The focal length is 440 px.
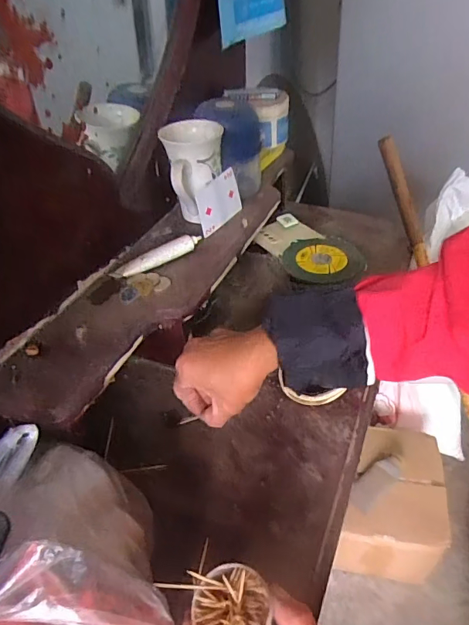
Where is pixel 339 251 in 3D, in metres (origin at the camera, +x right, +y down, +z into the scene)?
(0.147, -0.083, 0.599)

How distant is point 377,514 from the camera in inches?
33.30

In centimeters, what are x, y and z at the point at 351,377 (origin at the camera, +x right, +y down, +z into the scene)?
(10.4, 5.8, 37.4)

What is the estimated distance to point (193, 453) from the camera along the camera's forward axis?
1.472 feet

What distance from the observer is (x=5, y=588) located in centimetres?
25.1

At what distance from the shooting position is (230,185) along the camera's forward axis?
0.588m

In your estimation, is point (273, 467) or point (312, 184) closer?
point (273, 467)

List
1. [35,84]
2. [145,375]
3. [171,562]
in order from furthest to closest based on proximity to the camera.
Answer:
[145,375]
[35,84]
[171,562]

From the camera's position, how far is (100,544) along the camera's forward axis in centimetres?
31.2

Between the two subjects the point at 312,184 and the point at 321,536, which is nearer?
the point at 321,536

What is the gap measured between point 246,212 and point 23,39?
308mm

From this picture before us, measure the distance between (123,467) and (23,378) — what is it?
131mm

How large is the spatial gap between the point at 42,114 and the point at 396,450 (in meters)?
0.883

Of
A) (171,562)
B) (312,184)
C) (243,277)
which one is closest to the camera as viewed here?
(171,562)

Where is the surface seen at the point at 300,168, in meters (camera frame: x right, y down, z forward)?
(0.277, -0.580, 1.785)

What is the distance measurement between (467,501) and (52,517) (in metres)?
1.088

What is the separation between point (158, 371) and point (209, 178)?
24.6cm

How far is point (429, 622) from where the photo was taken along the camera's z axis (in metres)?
0.900

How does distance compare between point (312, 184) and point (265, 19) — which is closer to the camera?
point (265, 19)

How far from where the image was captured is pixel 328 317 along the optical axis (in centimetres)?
37.3

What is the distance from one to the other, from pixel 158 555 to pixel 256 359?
0.186m

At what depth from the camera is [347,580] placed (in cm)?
98.7

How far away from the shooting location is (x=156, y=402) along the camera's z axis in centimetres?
49.7
